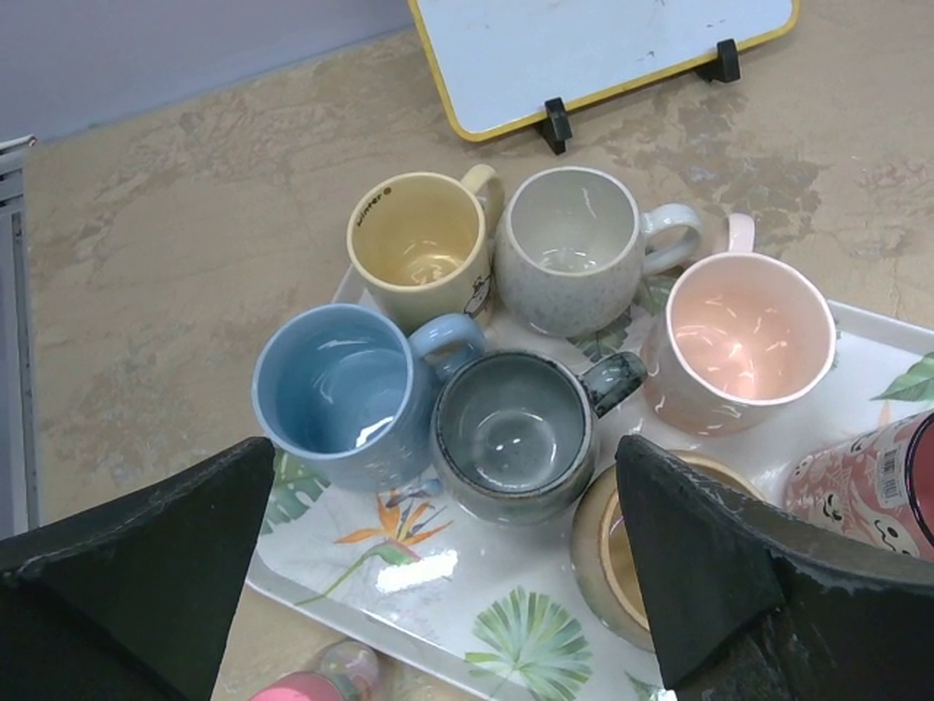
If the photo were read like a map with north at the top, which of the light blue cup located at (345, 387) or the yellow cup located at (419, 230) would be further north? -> The yellow cup.
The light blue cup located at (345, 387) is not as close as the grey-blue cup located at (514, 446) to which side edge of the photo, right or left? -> Right.
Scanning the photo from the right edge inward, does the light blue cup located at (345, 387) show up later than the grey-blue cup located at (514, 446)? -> Yes.
